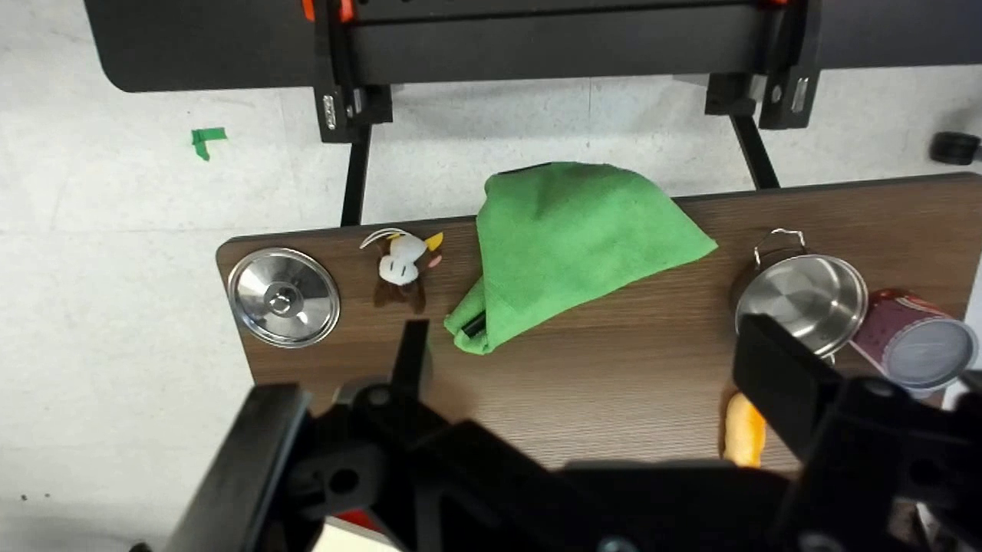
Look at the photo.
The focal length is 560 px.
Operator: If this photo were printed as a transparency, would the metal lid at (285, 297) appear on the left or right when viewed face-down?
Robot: right
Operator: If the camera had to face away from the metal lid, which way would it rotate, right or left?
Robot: right
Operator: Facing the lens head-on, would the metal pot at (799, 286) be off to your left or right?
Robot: left
